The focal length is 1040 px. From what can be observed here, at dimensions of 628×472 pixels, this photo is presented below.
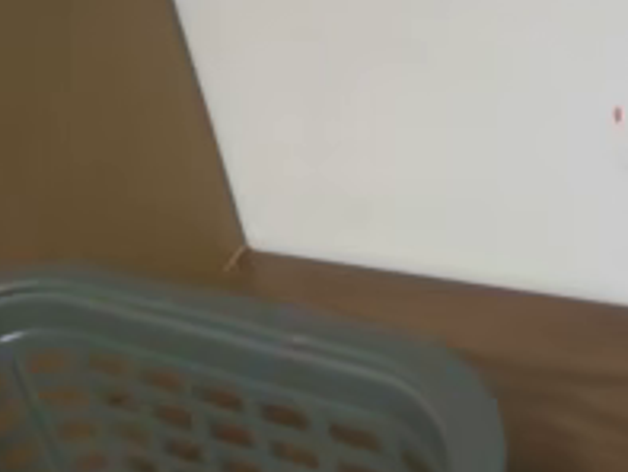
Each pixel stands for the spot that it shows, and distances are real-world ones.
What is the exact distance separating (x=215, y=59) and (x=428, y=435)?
544 mm

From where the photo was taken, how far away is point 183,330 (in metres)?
0.449

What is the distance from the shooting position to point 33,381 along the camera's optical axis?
50.8 cm

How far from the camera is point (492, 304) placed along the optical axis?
0.837 metres

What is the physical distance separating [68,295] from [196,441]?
0.304ft

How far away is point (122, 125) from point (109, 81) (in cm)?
3.7

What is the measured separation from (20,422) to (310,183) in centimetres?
42.2

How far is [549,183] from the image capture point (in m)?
0.772

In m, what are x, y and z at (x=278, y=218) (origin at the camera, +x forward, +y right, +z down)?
(0.931, -0.032, -0.015)

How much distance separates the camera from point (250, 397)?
1.463 feet

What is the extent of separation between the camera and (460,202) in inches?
32.37

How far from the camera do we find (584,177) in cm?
75.5

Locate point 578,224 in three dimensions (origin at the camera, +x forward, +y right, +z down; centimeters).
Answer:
(78.1, 19.8, -0.8)

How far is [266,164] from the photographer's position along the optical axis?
2.958 feet

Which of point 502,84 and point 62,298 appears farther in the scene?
point 502,84

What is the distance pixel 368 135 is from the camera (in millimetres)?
827

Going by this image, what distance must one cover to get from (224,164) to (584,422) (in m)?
0.390

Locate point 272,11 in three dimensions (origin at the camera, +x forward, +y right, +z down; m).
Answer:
(0.800, -0.032, -0.172)

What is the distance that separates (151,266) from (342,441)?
0.449 m
